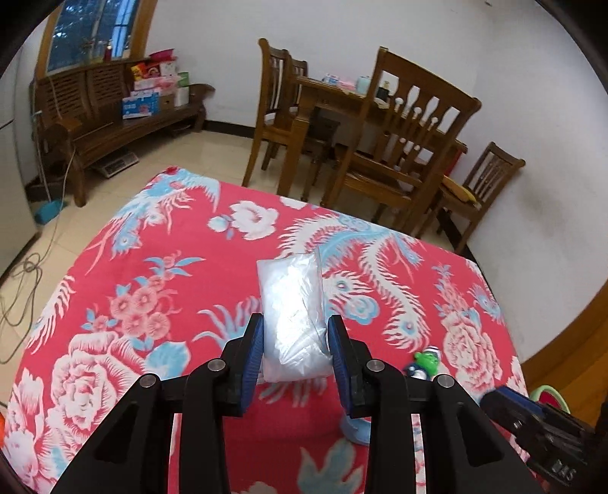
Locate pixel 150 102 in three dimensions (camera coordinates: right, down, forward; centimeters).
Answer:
(-124.0, -132.0, 132.7)

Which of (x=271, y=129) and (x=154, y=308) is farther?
(x=271, y=129)

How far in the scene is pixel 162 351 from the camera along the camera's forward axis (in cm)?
13.6

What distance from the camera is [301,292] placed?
124 millimetres

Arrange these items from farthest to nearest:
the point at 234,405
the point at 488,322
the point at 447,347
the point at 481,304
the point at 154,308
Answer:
1. the point at 481,304
2. the point at 488,322
3. the point at 447,347
4. the point at 154,308
5. the point at 234,405

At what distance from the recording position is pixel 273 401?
0.446 ft

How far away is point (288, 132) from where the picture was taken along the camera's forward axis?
1.106m

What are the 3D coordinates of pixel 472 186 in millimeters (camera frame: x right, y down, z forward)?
(1298, -555, 1339)

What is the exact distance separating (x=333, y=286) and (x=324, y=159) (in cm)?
114.2

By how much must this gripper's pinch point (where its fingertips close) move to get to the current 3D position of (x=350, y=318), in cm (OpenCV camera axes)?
(4.7, 1.8, 7.4)

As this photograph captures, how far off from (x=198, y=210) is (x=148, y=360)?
0.183m

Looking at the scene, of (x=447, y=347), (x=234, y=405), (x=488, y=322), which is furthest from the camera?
(x=488, y=322)

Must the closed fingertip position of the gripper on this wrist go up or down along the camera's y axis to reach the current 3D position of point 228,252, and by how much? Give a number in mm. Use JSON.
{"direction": "up", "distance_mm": 43}

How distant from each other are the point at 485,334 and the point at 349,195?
156.6 cm

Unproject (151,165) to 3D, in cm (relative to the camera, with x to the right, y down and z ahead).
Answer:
(-111.0, -71.2, 139.7)

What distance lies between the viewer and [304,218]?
0.299 m

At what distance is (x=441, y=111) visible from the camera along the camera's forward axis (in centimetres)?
59.4

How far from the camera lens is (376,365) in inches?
3.03

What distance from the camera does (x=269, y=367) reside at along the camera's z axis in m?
0.109

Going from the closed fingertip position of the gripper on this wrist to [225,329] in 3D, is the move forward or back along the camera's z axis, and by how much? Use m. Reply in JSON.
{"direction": "forward", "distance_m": 0.035}

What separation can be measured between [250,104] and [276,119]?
970mm

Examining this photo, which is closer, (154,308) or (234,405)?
(234,405)

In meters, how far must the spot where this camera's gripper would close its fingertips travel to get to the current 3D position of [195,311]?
0.089

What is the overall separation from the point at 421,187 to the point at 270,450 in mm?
1004

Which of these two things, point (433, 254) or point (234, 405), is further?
point (433, 254)

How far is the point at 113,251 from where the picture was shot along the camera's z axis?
0.581 feet

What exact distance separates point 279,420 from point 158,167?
1813 millimetres
